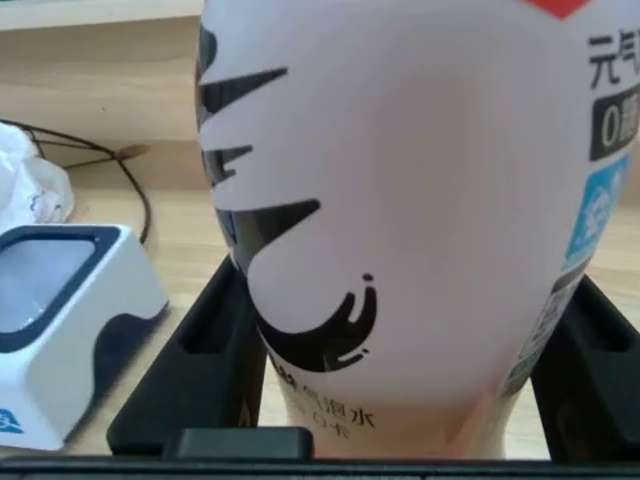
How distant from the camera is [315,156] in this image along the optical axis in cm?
5.7

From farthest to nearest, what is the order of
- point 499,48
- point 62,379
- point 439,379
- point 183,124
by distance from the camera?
1. point 183,124
2. point 62,379
3. point 439,379
4. point 499,48

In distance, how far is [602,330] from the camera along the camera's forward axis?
82mm

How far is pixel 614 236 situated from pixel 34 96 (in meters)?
0.691

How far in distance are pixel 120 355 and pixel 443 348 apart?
0.247 meters

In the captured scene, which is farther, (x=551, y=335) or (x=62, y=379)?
(x=62, y=379)

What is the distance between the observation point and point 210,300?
96 mm

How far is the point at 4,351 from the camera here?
216 mm

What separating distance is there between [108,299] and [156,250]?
13.2 cm

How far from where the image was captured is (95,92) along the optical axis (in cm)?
57.8

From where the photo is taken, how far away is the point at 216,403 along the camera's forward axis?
72 mm

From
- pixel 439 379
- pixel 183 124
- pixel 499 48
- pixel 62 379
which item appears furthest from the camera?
pixel 183 124

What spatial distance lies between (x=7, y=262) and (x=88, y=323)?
74 millimetres

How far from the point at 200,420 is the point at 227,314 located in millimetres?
29

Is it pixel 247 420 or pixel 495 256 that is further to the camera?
pixel 247 420

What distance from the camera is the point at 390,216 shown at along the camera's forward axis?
58mm

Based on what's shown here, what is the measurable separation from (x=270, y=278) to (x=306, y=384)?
0.023 meters

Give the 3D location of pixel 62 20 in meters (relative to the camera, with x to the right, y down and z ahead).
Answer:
(-0.229, -0.196, 0.410)

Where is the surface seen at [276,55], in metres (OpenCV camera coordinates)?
(-0.005, -0.023, 0.054)

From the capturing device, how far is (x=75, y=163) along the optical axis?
1.878ft

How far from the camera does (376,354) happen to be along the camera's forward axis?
0.070m

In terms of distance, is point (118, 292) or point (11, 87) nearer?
point (118, 292)

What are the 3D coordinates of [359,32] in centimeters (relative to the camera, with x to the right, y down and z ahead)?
(0.4, -2.3, 4.8)
